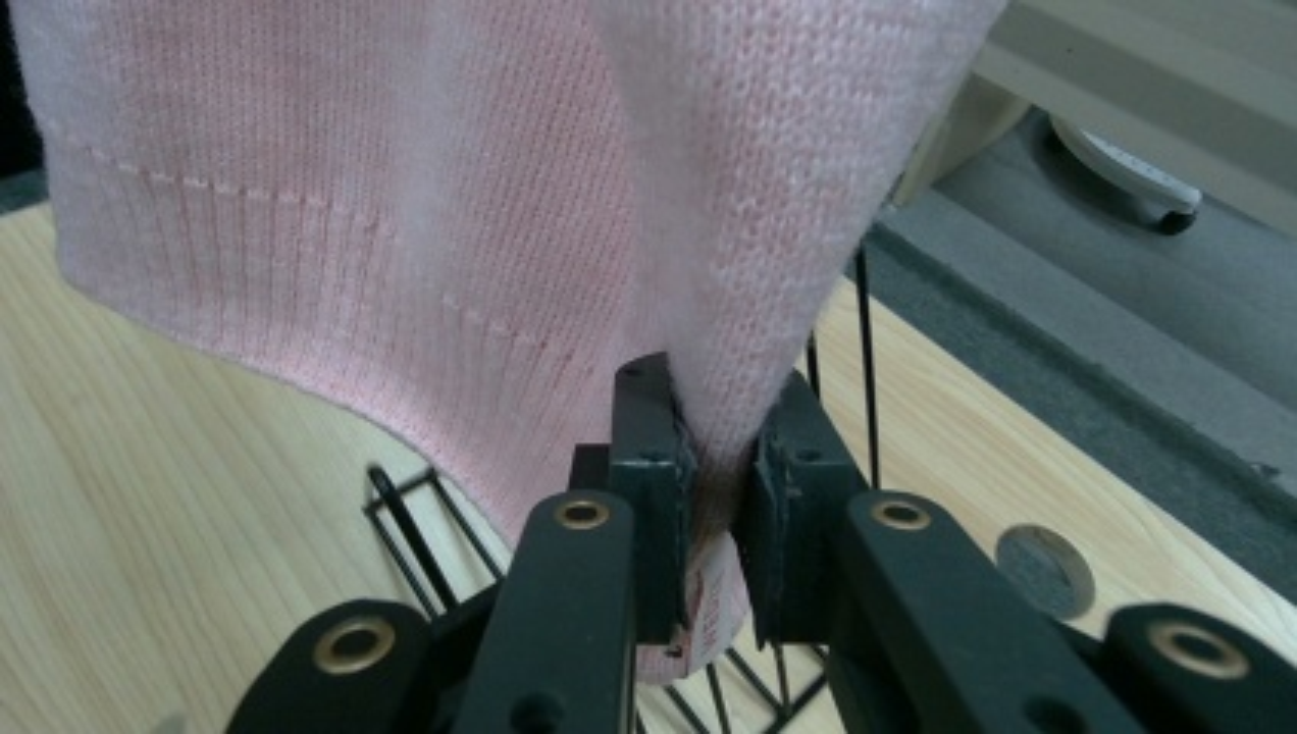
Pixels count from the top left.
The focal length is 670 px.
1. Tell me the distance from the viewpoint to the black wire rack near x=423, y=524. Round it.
about 12 in
